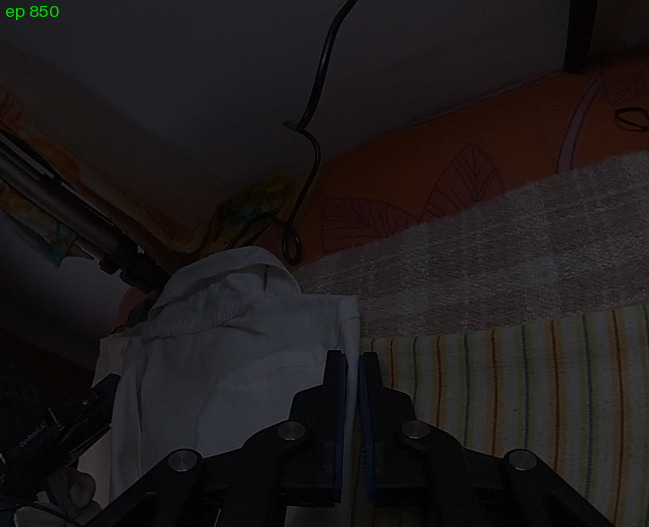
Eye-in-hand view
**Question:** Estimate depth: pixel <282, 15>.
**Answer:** About 16.1 centimetres.

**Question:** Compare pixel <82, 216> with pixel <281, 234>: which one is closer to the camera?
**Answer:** Pixel <281, 234>.

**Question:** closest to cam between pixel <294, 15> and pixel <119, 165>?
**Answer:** Pixel <294, 15>.

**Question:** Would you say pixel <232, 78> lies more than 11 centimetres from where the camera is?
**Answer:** Yes.

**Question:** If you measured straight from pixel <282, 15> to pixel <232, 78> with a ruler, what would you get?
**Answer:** About 5.5 centimetres.

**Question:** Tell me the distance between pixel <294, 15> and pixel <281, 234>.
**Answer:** About 13.7 centimetres.

